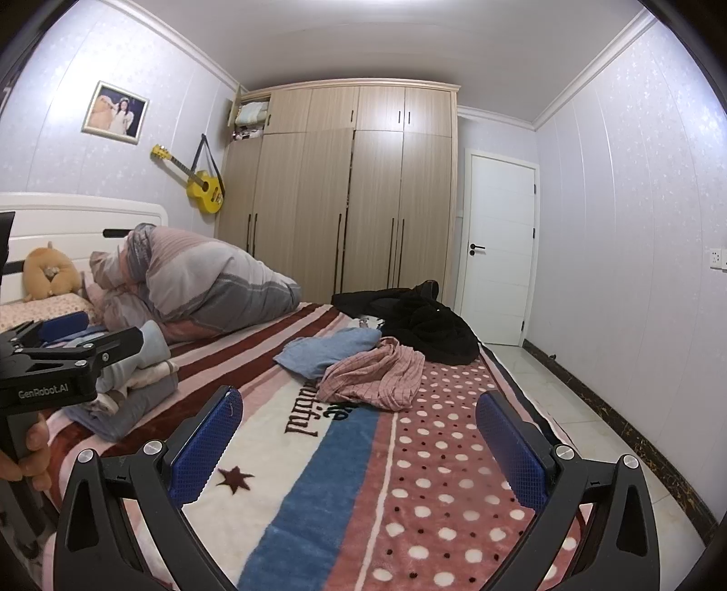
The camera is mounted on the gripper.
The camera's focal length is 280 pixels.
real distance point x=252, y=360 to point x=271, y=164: 2120 millimeters
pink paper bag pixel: can't see any pink paper bag
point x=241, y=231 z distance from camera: 2337 millimeters
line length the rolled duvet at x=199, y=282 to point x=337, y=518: 718 millimeters
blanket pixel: x=317, y=477
